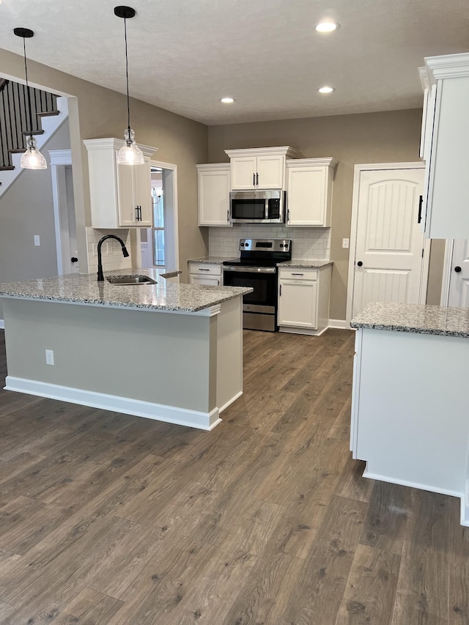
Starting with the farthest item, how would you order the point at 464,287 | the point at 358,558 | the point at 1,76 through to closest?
the point at 464,287, the point at 1,76, the point at 358,558

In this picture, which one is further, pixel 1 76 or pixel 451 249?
pixel 451 249

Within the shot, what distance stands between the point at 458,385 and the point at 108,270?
11.4 ft

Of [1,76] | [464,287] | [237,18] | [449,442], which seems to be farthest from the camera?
[464,287]

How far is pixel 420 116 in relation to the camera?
5.42 m

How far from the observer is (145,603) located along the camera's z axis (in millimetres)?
1787

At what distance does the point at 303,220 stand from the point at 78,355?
3.39m

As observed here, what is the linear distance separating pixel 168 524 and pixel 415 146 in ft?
16.5

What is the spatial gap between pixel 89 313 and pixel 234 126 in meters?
3.99

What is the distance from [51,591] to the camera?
1.84 m

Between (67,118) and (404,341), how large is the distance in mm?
4483

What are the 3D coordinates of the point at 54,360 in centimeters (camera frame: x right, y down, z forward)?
(-145, 39, 379)

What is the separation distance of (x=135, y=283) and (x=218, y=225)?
2387 mm

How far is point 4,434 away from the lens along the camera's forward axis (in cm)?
318

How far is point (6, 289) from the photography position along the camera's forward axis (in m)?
3.61

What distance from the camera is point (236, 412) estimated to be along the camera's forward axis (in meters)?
3.56

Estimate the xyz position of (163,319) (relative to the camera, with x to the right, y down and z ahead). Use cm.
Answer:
(-50, 5, 329)

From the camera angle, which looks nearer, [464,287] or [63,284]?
[63,284]

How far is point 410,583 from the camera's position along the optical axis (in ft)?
6.20

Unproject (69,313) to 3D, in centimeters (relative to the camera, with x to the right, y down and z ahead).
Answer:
(-129, 1, 365)

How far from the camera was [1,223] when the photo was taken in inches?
225

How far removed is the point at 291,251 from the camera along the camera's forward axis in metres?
6.32
